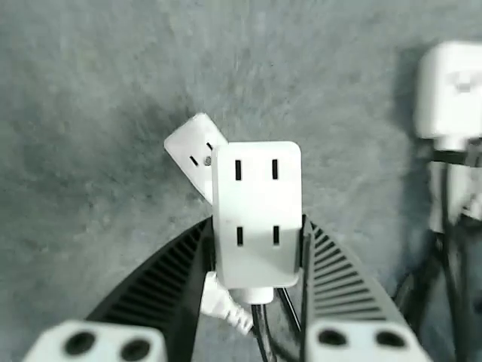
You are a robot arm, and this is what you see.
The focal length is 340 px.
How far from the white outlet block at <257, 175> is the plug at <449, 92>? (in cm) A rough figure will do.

12 centimeters

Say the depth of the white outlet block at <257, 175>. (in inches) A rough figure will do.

5 inches

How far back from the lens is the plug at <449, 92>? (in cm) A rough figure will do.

17 centimeters

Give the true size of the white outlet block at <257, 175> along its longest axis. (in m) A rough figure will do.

0.05 meters

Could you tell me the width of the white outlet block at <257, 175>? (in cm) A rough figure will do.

3 centimeters

